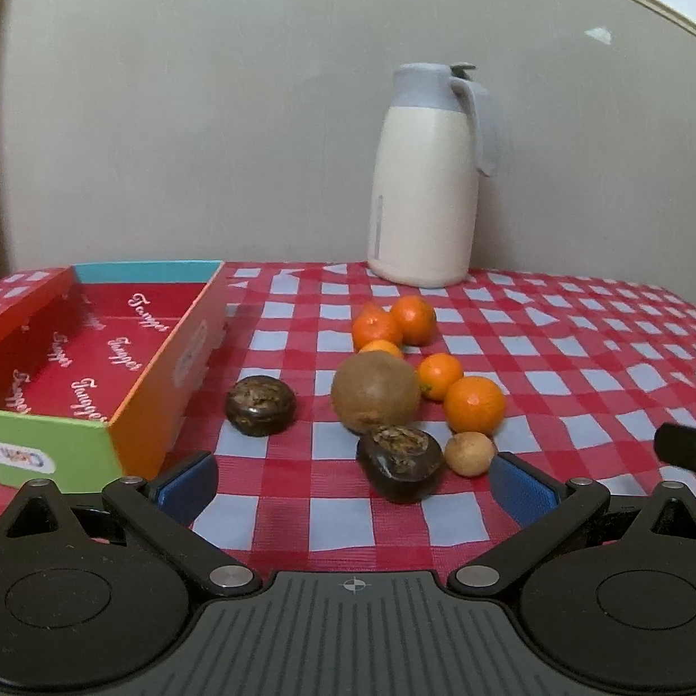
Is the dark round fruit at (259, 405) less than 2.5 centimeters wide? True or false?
False.
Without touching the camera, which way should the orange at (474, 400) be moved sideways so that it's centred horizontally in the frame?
Left.
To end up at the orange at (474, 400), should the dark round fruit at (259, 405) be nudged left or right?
Right.
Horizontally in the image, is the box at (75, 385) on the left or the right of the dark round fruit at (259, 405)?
Left.
